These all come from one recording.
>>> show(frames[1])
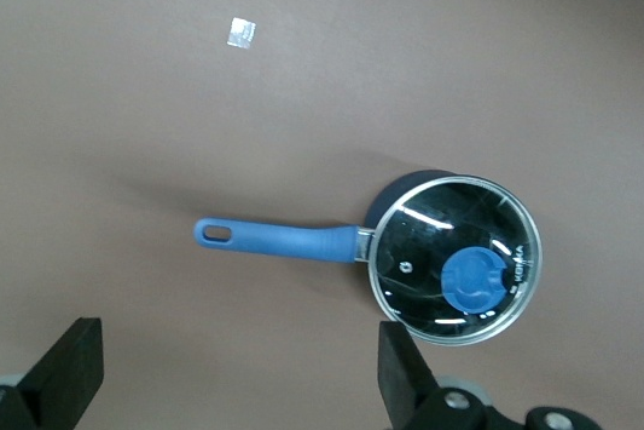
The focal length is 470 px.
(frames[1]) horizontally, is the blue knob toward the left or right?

right

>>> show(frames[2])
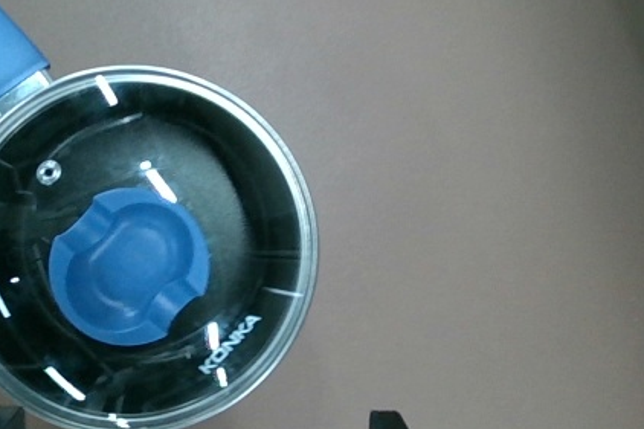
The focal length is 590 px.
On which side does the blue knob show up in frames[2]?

left

